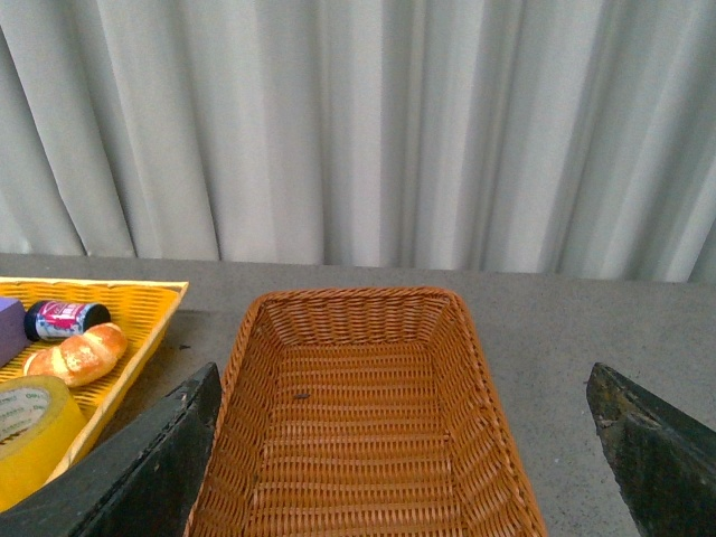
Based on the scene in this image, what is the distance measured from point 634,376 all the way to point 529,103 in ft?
1.216

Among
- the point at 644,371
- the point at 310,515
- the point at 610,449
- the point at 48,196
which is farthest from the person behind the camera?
the point at 48,196

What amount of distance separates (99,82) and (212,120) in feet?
0.526

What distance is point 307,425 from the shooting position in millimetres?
418

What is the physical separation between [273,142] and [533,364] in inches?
17.19

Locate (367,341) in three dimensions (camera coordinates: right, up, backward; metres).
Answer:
(0.010, -0.080, -0.524)

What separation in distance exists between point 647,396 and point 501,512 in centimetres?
27.2

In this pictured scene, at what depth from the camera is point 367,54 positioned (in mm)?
561

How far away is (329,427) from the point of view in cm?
41.5

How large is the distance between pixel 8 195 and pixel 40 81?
0.210 m

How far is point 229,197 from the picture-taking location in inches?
26.45

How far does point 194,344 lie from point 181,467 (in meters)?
0.495

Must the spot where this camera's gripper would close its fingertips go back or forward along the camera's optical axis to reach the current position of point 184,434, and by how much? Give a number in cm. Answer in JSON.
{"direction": "back", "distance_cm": 2.0}

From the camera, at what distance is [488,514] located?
322 mm

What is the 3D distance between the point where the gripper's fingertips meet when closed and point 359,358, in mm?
405

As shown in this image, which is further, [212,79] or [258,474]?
[212,79]

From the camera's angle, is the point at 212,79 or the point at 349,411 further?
the point at 212,79

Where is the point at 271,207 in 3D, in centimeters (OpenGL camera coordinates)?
(-13.0, 9.9, -66.5)

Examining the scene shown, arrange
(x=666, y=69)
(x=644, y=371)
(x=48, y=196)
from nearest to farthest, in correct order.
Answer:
(x=644, y=371)
(x=666, y=69)
(x=48, y=196)

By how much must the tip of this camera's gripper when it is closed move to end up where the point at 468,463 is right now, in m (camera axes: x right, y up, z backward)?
(0.082, -0.133, -0.263)

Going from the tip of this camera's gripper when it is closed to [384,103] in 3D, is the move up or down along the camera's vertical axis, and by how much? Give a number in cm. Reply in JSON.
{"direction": "up", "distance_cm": 24.8}

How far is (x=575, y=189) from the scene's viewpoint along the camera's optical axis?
2.165 feet

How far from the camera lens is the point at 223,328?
57.1 centimetres

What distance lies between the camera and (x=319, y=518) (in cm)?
34.1

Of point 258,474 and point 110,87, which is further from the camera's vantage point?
point 110,87

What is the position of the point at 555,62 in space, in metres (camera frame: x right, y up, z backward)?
(0.250, 0.269, -0.561)

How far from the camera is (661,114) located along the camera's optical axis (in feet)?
1.848
